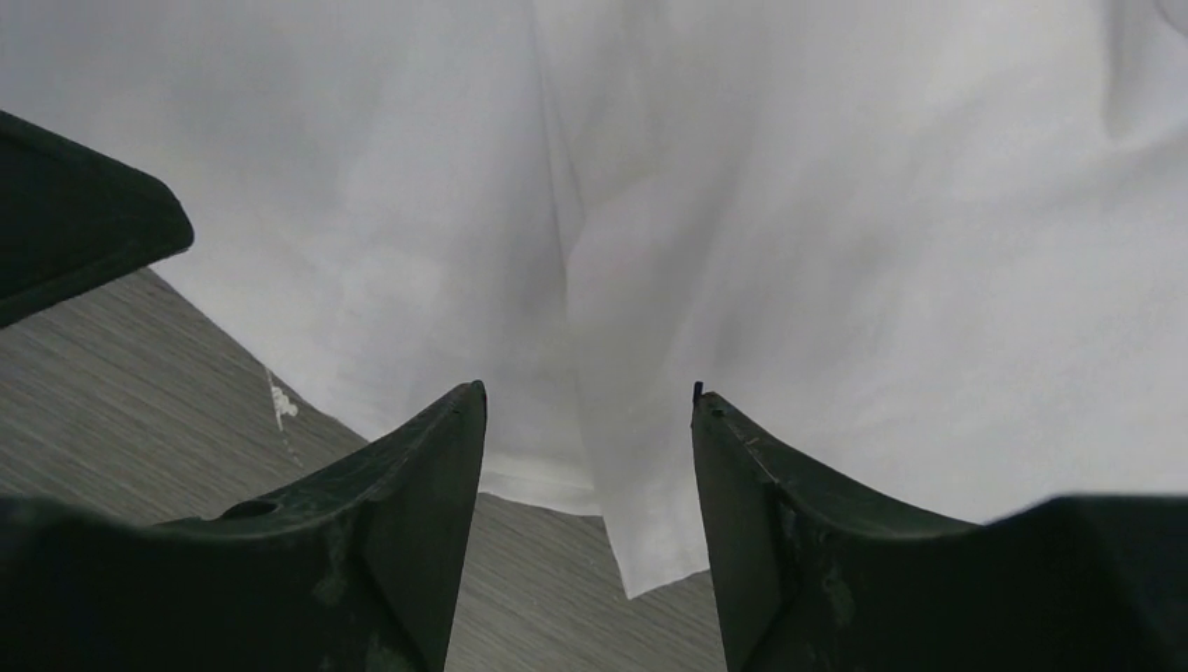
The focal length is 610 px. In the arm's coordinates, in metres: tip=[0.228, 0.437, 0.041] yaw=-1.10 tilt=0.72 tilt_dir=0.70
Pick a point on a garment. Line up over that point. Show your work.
Garment: pixel (589, 399)
Where the gripper would land: (601, 383)
Gap right in the picture: about -0.004 m
Gap up in the picture: about -0.006 m
Picture right, in the arm's axes = (cos(yaw), sin(yaw)) = (cos(-1.10), sin(-1.10)) = (0.454, -0.891)
Picture up, in the arm's axes = (-sin(yaw), cos(yaw)) = (0.891, 0.454)
Move = gap right * picture right + gap up * picture up = -0.004 * (0.454, -0.891) + (-0.006) * (0.891, 0.454) = (-0.007, 0.001) m
Target = tip + move = (0.228, 0.437) + (-0.007, 0.001) = (0.221, 0.438) m
Distance to move = sqrt((-0.007)^2 + 0.001^2) = 0.007 m
Lined up to begin with (within 0.02 m)? 0.007 < 0.02, so yes
